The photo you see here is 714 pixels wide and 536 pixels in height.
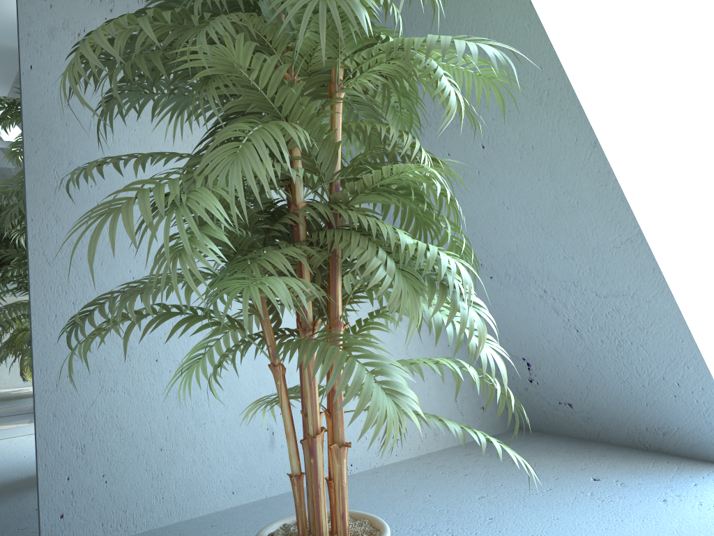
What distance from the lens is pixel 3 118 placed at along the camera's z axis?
6.35 feet

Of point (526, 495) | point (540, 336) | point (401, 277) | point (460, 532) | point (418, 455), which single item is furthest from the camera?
point (418, 455)

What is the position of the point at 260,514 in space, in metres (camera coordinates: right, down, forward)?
(-0.34, 0.87, 2.17)

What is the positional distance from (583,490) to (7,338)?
1.99m

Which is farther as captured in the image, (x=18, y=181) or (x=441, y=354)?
(x=441, y=354)

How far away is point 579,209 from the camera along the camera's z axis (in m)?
2.06

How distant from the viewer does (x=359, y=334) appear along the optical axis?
1.34 metres

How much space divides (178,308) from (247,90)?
1.48 ft

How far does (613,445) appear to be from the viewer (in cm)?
277

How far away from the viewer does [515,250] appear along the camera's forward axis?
2.38 m

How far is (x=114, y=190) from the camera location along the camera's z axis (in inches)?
82.8

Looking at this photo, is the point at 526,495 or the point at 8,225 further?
the point at 526,495

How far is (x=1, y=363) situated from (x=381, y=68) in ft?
4.82

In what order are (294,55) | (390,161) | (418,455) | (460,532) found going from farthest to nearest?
1. (418,455)
2. (460,532)
3. (390,161)
4. (294,55)

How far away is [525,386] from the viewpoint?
2.93 metres

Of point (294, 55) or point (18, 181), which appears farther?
point (18, 181)

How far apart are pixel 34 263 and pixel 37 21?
30.8 inches

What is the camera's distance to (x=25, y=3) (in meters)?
1.98

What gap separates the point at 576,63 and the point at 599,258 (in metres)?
0.68

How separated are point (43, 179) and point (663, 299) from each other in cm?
207

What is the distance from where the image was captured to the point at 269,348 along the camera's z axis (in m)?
1.28

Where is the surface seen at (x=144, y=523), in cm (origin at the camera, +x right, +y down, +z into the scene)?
(-71, 86, 208)

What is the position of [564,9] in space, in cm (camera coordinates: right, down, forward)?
(60, -75, 179)
